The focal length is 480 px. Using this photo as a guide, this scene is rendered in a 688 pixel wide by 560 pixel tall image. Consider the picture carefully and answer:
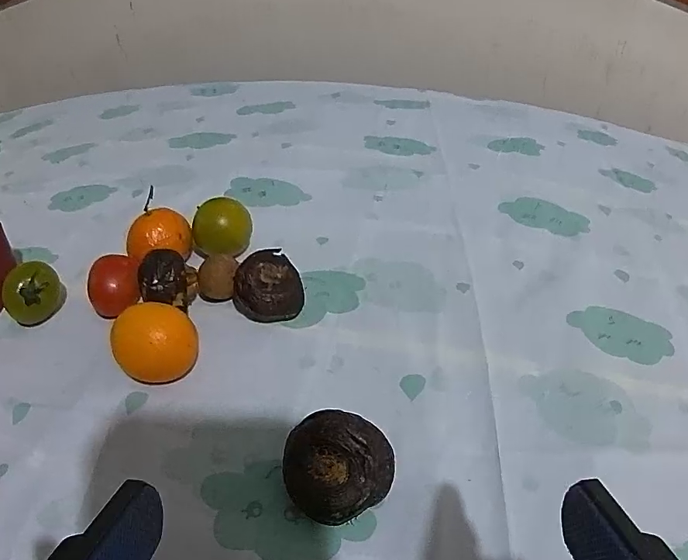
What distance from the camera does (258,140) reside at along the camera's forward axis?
43.1 centimetres

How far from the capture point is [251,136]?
1.434 feet

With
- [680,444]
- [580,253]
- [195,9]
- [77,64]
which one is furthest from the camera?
[77,64]

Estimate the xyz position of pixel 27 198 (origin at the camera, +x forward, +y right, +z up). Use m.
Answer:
(0.365, -0.289, 0.084)

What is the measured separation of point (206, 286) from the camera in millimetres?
242

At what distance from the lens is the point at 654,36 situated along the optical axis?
620 millimetres

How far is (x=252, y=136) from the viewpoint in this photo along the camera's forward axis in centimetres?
44.0

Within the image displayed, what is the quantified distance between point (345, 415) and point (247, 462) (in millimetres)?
47

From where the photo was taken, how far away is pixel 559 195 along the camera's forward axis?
0.360 meters

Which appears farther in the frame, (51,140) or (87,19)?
(87,19)

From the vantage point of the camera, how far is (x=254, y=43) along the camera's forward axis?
766mm

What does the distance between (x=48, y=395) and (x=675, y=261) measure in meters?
0.415

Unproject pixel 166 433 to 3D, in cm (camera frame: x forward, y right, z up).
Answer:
(18.4, -7.6, -6.3)

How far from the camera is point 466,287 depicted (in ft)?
0.858

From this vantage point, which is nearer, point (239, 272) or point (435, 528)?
point (435, 528)

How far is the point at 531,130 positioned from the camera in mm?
487

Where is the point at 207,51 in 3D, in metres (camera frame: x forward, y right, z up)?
(0.781, -0.249, 0.424)

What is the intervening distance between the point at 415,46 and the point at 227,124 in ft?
1.381

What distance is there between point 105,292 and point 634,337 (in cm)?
29.1

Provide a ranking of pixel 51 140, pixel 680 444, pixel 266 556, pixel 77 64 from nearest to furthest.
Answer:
pixel 266 556 → pixel 680 444 → pixel 51 140 → pixel 77 64

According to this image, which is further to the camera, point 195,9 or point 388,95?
point 195,9

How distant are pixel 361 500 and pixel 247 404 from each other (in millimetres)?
72

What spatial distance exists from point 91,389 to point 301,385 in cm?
10.3
